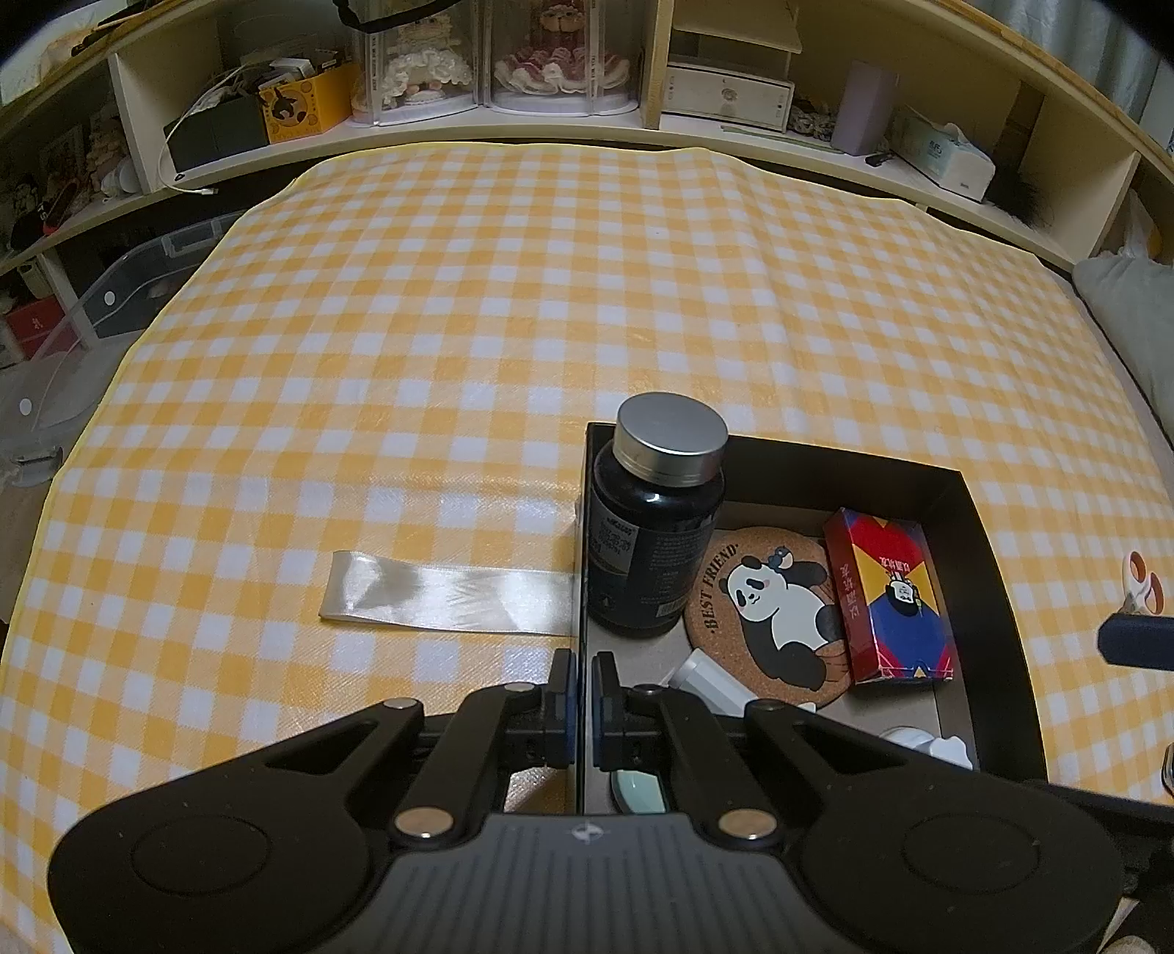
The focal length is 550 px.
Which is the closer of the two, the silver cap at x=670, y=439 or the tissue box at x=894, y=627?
silver cap
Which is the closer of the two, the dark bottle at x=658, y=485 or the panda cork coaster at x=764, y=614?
dark bottle
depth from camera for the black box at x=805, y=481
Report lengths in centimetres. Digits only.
25.3
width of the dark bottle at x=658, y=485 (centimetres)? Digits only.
4.7
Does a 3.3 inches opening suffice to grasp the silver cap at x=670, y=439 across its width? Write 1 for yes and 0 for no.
1
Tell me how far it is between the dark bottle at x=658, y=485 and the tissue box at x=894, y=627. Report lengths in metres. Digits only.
0.142
